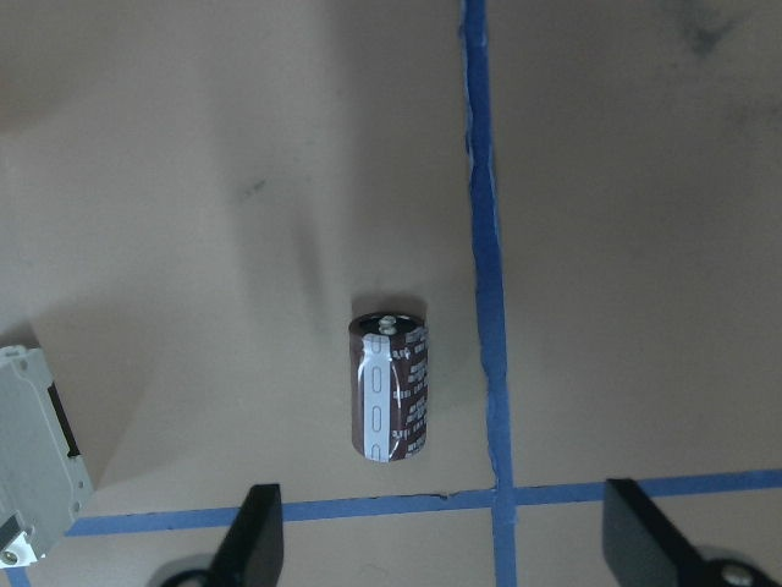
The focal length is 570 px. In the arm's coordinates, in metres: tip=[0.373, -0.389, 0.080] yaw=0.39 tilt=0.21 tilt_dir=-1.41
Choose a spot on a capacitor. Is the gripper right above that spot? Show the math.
Capacitor: at (391, 387)
Where the gripper would land: (432, 375)
Error right in the image: about -0.016 m
Error up in the image: about 0.009 m, after correcting for the viewing angle (in raw pixels, the point is below the landing spot)
Image right, in the arm's axes = (cos(yaw), sin(yaw)) = (cos(0.39), sin(0.39)) = (0.925, 0.380)
Image up, in the arm's axes = (-sin(yaw), cos(yaw)) = (-0.380, 0.925)
Move = error right * image right + error up * image up = -0.016 * (0.925, 0.380) + 0.009 * (-0.380, 0.925) = (-0.018, 0.002) m
New position = tip + move = (0.373, -0.389) + (-0.018, 0.002) = (0.355, -0.387) m
Distance to move = sqrt((-0.018)^2 + 0.002^2) = 0.018 m
Lined up (within 0.02 m)? 0.018 < 0.02, so yes
